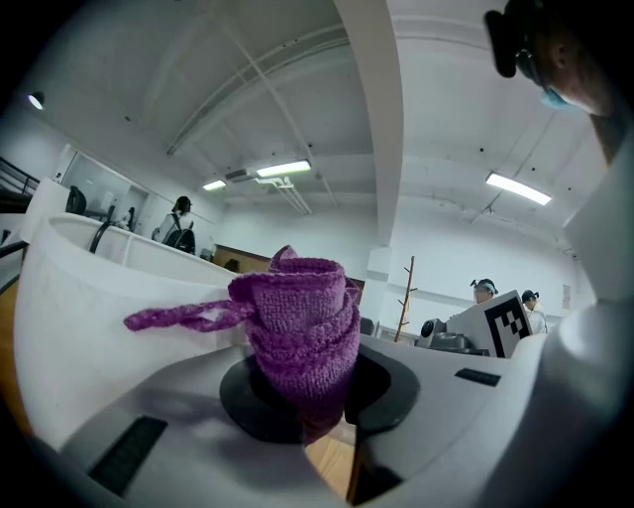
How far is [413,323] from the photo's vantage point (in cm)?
242.7

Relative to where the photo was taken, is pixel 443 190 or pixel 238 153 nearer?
pixel 443 190

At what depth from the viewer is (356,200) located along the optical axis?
132.74 inches

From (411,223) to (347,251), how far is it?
153.8cm

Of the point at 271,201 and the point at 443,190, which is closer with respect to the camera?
the point at 443,190

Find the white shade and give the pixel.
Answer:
(89, 308)

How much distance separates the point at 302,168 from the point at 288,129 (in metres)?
0.840

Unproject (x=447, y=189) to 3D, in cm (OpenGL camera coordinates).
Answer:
(250.7, 126.7, -216.3)

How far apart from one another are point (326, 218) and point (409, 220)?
6.367 ft

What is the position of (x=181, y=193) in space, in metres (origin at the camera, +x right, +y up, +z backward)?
(-4.676, 2.157, -3.987)

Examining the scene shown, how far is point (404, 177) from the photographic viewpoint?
2.395 m

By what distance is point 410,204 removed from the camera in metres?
2.880

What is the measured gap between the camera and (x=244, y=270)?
454.5cm

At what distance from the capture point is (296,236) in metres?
3.912

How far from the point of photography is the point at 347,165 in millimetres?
2552

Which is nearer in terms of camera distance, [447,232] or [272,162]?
[447,232]

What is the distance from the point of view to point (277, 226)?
4250 mm

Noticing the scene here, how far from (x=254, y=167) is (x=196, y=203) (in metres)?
3.073
